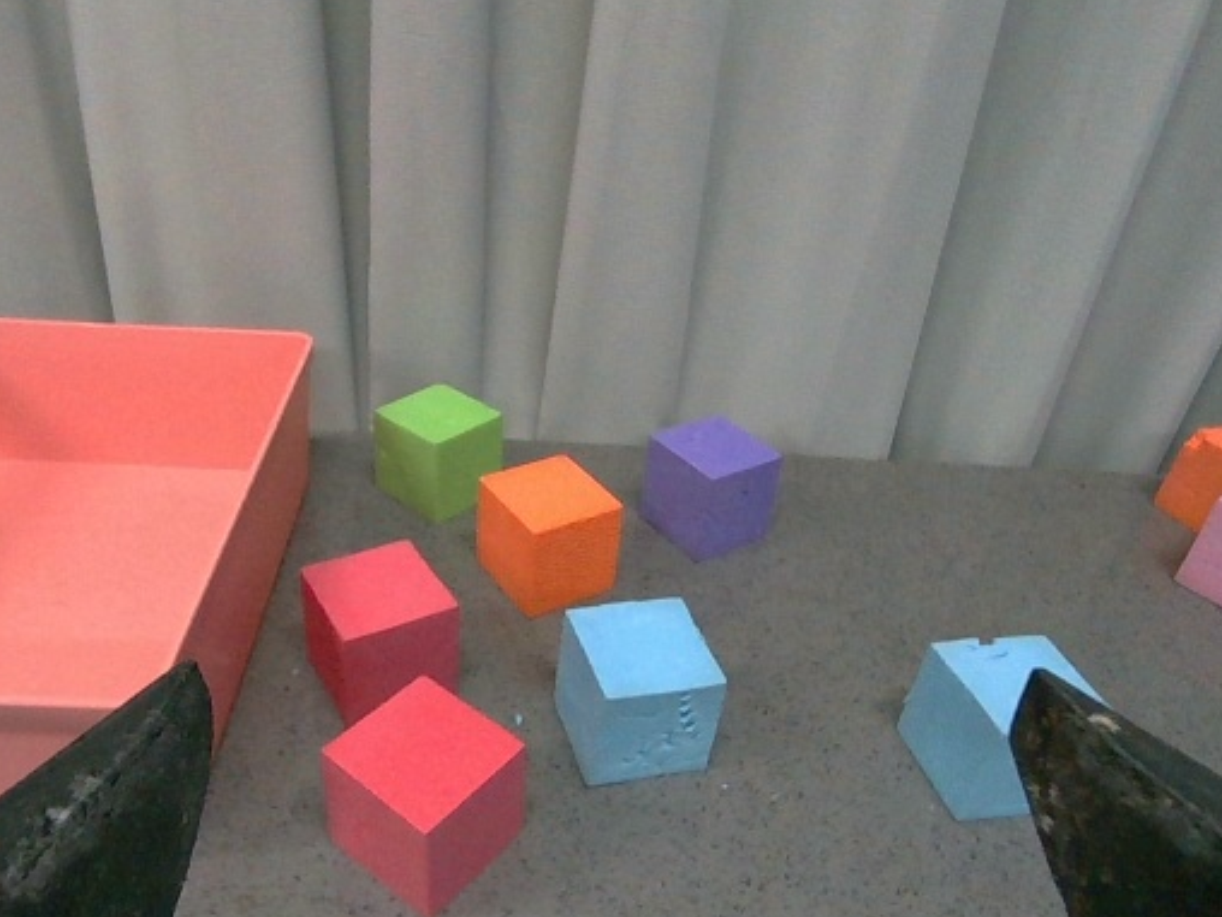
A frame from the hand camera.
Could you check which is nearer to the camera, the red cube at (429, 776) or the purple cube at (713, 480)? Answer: The red cube is the nearer one.
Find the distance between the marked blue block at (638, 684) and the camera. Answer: It's roughly 42.6 cm from the lens.
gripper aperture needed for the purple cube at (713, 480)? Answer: It measures about 8.2 cm.
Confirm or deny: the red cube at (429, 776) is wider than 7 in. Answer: Nope
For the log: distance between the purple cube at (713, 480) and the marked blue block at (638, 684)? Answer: ~19.1 cm
